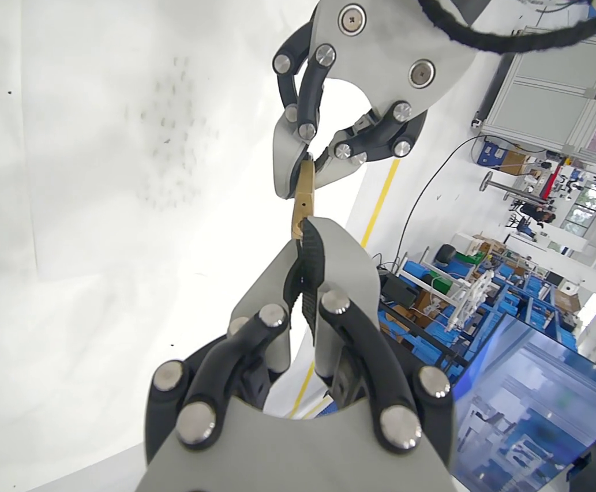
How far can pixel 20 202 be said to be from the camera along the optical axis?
0.20 metres

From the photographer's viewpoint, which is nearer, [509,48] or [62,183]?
[509,48]

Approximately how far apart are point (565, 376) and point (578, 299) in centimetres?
466.0

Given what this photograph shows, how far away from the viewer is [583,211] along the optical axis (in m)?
5.11

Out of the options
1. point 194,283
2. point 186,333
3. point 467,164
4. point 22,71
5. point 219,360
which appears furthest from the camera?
point 467,164

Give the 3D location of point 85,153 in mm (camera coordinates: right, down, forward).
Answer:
(-180, -79, 217)

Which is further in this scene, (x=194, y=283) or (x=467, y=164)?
(x=467, y=164)

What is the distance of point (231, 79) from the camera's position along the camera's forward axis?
0.27 m

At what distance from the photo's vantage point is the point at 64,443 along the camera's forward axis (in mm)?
360

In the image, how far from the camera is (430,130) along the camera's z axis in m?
2.14

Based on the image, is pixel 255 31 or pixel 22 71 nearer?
pixel 22 71

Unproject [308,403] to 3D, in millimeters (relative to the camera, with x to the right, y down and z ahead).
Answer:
(154, 1957, 3485)

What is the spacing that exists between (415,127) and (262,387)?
0.447 feet

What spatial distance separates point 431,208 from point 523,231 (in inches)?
170.62

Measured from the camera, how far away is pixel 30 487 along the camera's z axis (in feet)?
1.17

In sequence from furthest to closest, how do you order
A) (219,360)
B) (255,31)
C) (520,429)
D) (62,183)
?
(520,429), (255,31), (62,183), (219,360)

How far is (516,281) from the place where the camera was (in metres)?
4.80

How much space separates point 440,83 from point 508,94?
329.9 centimetres

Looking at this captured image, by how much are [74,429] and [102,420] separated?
0.120 ft

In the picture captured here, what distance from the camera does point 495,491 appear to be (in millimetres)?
1911

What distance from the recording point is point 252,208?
373 mm

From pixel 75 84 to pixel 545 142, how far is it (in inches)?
127.03

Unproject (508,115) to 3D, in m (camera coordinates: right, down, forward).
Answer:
(1.958, -1.213, 2.474)
